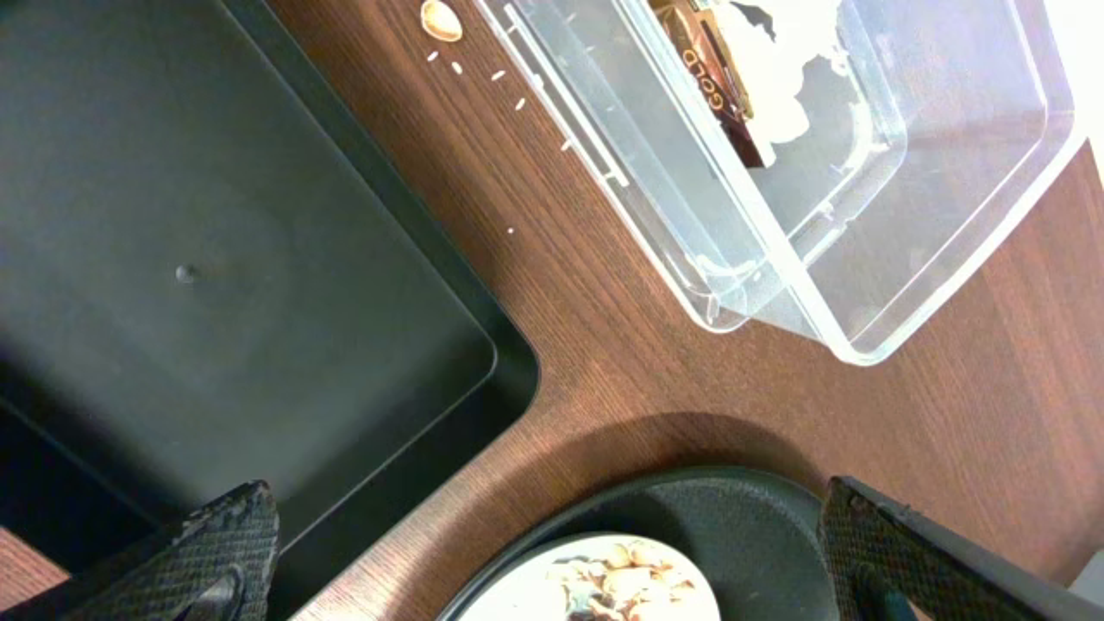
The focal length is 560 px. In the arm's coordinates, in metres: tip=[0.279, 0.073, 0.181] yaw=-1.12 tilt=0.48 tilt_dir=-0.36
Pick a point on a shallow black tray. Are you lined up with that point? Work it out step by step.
Shallow black tray: at (259, 333)
Spot straight below the gripper: (413, 331)
Offset right in the image ≈ -0.068 m
Offset up in the image ≈ 0.003 m
Image right, in the arm's axes = (cos(yaw), sin(yaw)) = (cos(-1.12), sin(-1.12)) = (0.436, -0.900)
Image up, in the arm's axes = (-sin(yaw), cos(yaw)) = (0.900, 0.436)
Move = offset right * image right + offset up * image up = -0.068 * (0.436, -0.900) + 0.003 * (0.900, 0.436) = (-0.027, 0.063) m
Target = tip + move = (0.279, 0.073) + (-0.027, 0.063) = (0.252, 0.136) m
Length of the move = sqrt((-0.027)^2 + 0.063^2) = 0.069 m
Lined up (within 0.02 m)? 0.069 >= 0.02, so no
